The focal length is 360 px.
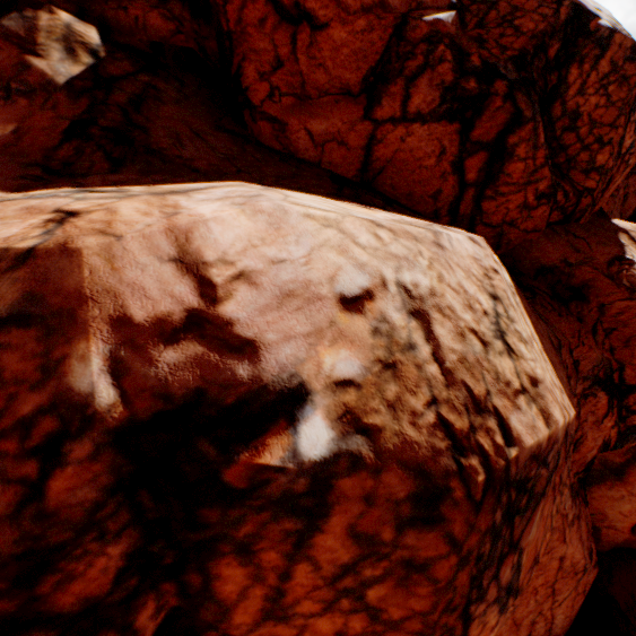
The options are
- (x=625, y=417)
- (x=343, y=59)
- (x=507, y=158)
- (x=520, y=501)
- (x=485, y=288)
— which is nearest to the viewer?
(x=520, y=501)

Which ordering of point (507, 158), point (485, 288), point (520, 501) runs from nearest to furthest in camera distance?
point (520, 501) < point (485, 288) < point (507, 158)

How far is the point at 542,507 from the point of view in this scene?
5417mm

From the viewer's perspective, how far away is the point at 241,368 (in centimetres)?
347

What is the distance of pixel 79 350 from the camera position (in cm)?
304

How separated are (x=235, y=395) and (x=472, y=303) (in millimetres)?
3840

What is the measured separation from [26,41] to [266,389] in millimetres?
10527

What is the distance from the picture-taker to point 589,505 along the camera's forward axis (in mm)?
16274

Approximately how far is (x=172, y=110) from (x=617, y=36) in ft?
45.0

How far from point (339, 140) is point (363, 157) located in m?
0.84

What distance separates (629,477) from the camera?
15425 millimetres

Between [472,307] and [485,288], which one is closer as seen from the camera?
[472,307]

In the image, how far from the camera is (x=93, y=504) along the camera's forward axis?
2928 millimetres

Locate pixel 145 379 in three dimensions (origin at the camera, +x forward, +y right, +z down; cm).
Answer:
(314, -148, 52)

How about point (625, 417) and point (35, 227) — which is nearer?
point (35, 227)

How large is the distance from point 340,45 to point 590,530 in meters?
18.1

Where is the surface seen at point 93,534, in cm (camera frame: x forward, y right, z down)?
(300, -181, 174)

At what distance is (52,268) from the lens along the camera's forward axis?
3328 mm

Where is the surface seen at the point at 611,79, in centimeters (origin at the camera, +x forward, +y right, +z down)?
(1136, 957, -778)

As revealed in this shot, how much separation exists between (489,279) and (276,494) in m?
4.90

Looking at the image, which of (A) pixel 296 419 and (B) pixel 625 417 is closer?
(A) pixel 296 419

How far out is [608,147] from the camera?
12.1 metres

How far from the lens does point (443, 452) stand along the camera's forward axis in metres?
3.65
